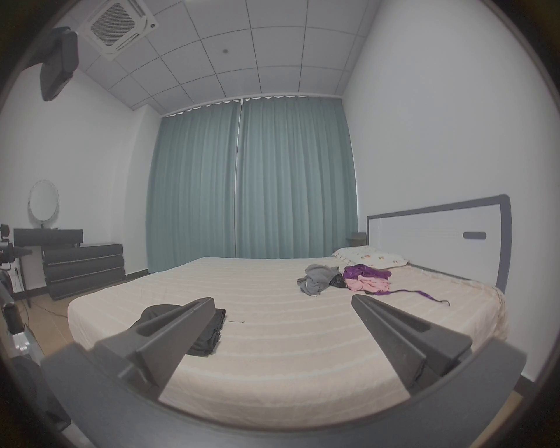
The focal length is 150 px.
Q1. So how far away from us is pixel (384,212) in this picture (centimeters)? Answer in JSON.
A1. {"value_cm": 134.0}

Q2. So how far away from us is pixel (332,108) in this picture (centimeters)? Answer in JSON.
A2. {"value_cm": 202.8}

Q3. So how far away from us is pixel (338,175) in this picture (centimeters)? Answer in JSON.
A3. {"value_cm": 198.8}

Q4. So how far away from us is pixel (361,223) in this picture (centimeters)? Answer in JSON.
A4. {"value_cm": 186.5}

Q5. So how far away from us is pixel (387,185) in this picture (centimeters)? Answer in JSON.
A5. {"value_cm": 127.0}

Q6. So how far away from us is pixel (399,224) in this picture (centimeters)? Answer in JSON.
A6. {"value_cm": 111.2}

